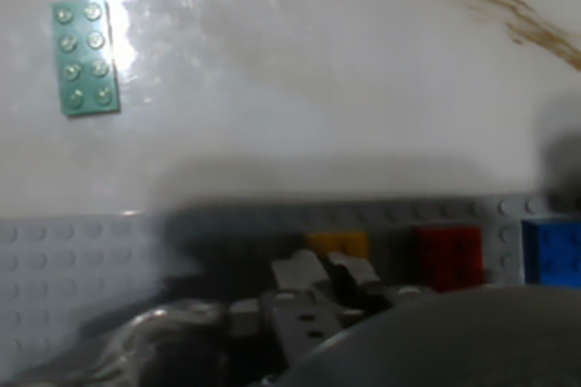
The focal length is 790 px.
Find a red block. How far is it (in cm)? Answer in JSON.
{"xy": [447, 244], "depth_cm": 22.2}
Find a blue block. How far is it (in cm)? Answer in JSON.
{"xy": [560, 255], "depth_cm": 22.0}
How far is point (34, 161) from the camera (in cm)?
22.8
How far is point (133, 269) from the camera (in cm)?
22.6
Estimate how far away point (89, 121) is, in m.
0.229
